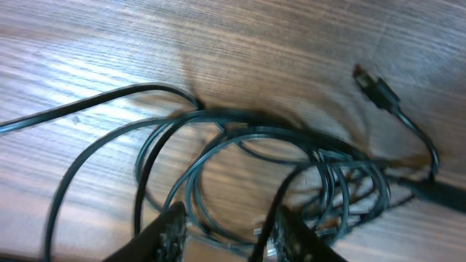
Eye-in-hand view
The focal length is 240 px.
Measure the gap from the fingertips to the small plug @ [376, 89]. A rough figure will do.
0.10 meters
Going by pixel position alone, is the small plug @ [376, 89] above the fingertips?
yes
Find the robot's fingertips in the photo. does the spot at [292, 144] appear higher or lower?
higher
